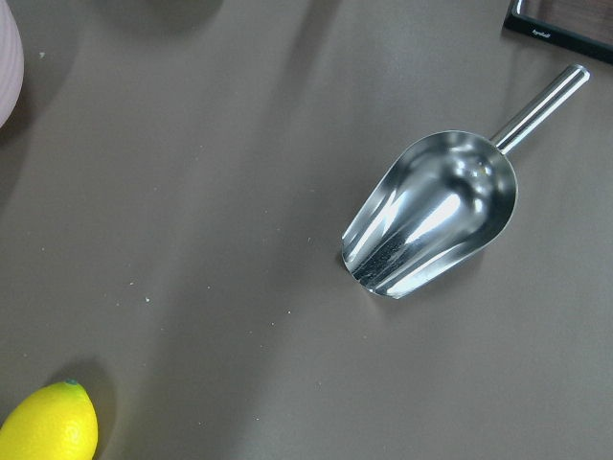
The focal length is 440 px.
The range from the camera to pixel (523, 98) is 400mm.
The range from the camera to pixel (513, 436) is 352mm.
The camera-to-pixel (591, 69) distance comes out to 405mm.
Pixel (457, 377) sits 360mm from the camera.
